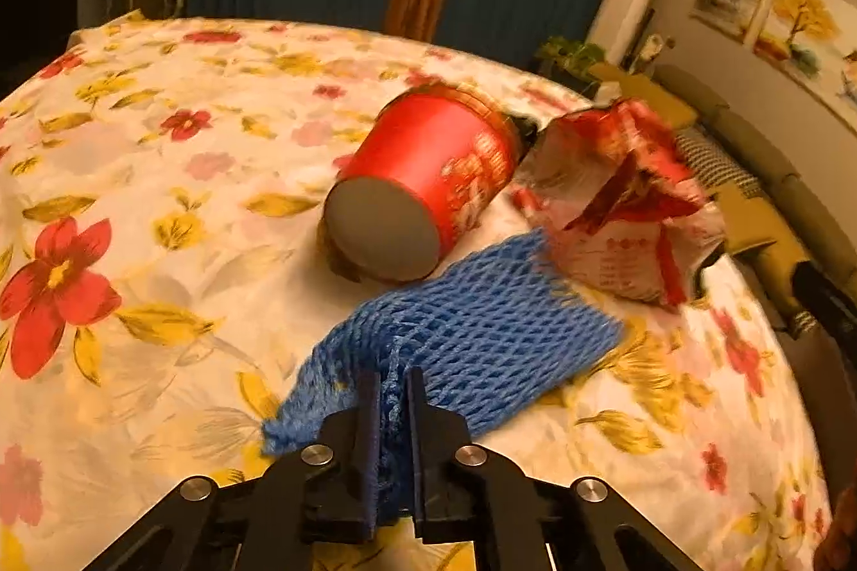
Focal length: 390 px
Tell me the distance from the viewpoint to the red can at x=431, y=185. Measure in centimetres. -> I'd say 14 centimetres.
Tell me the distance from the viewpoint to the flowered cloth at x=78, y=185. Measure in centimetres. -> I'd say 16 centimetres.
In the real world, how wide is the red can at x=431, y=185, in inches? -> Somewhere near 2 inches.
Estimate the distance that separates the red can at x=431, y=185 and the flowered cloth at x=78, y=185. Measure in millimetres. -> They're about 192 millimetres apart.
